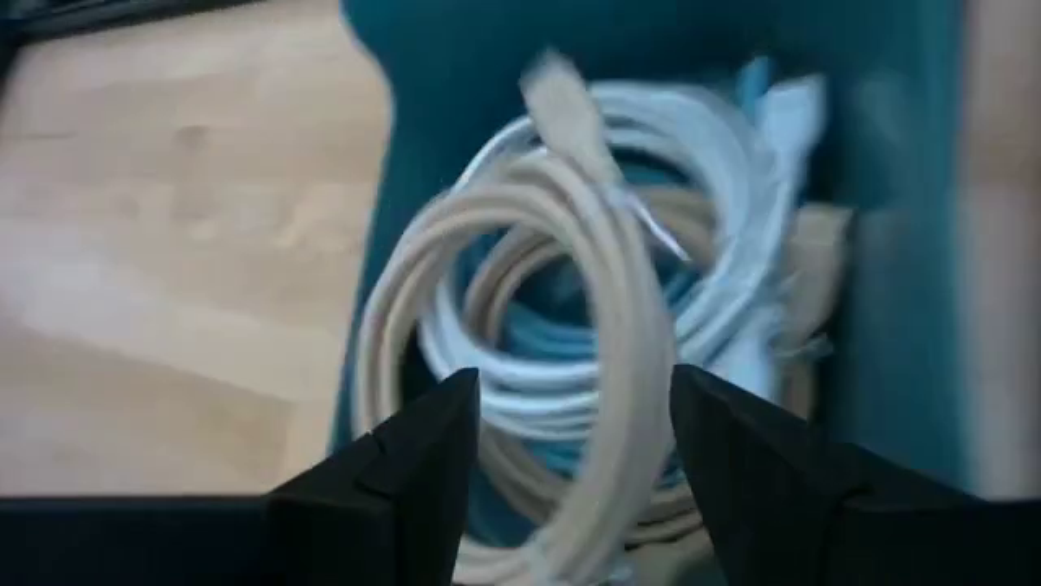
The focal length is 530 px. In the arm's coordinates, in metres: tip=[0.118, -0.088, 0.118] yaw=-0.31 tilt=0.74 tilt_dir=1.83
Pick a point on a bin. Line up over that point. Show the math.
Bin: pixel (452, 48)
Going straight down, the gripper lands at: (629, 397)
Error right in the image ≈ -0.075 m
Error up in the image ≈ 0.152 m
Image right, in the arm's axes = (cos(yaw), sin(yaw)) = (cos(-0.31), sin(-0.31)) = (0.952, -0.305)
Image up, in the arm's axes = (-sin(yaw), cos(yaw)) = (0.305, 0.952)
Move = error right · image right + error up · image up = -0.075 · (0.952, -0.305) + 0.152 · (0.305, 0.952) = (-0.025, 0.168) m
Target = tip + move = (0.118, -0.088) + (-0.025, 0.168) = (0.093, 0.080) m
Distance to move = √((-0.025)² + 0.168²) = 0.170 m
Lined up already (within 0.02 m)? 0.170 ≥ 0.02, so no
